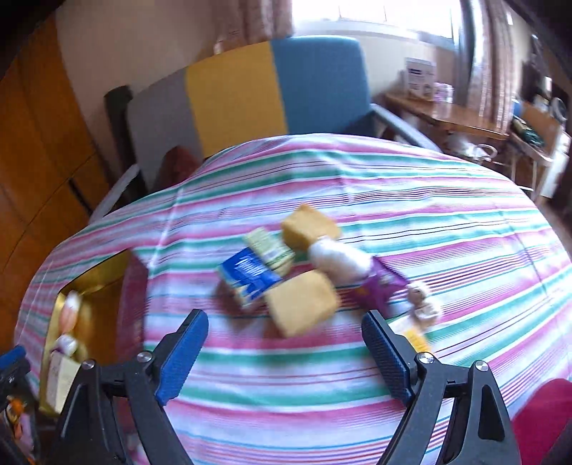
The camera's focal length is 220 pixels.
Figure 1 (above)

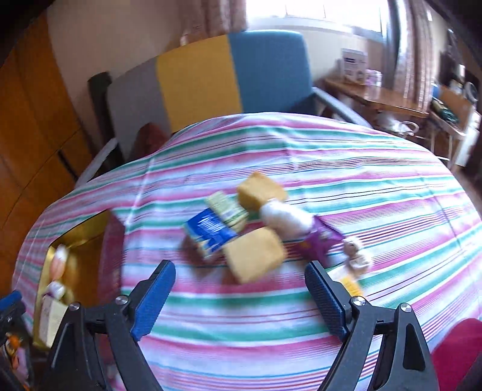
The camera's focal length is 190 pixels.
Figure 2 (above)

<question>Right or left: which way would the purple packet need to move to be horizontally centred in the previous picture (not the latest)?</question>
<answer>Left.</answer>
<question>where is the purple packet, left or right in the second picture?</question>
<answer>Right.</answer>
